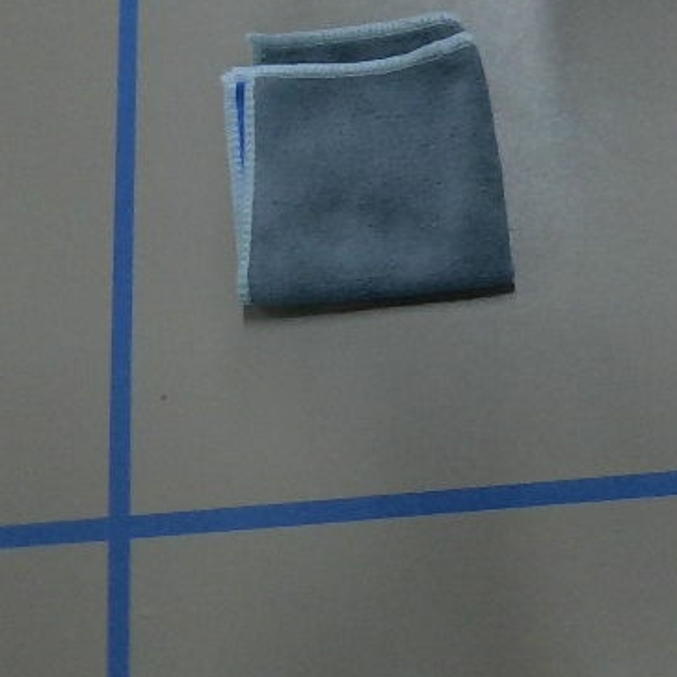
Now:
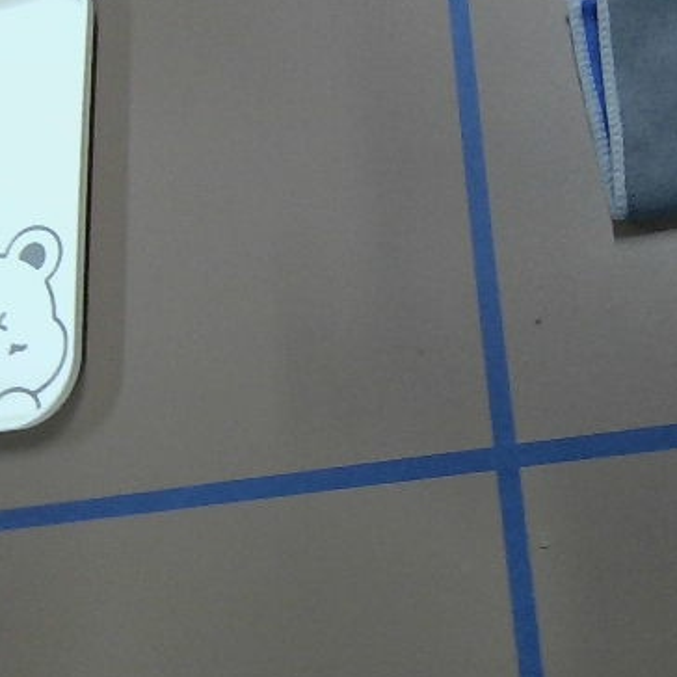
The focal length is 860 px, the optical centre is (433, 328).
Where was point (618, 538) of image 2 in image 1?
[211, 610]
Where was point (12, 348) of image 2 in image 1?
out of view
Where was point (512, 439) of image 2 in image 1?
[126, 511]
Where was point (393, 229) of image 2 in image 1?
[35, 292]
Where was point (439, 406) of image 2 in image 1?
[61, 474]
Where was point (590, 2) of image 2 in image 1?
[241, 87]
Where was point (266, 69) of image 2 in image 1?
out of view
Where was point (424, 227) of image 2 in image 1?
[66, 293]
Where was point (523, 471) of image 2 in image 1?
[133, 542]
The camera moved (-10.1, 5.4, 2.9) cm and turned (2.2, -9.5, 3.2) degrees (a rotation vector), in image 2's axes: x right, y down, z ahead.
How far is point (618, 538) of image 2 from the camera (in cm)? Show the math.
Match in image 1: (211, 610)
Lens distortion: small
Corrected for the turn = (211, 610) rotated by (-2.2, 9.5, -3.2) degrees = (373, 647)
Shift in x = 373 − 618 = -245 px
Pixels from centre = 373 − 433 = -60 px
Depth = (focal length × move right − pixels from centre × move ahead) ÷ shift = (860 × (-10.1) − (-60) × 2.9) ÷ (-245) = (-8686 − (-174)) ÷ (-245) = -8512 ÷ (-245) = 34.7 cm
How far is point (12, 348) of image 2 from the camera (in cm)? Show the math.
Match in image 1: out of view, so can't triangulate
Depth by eye ≈ 44.4 cm
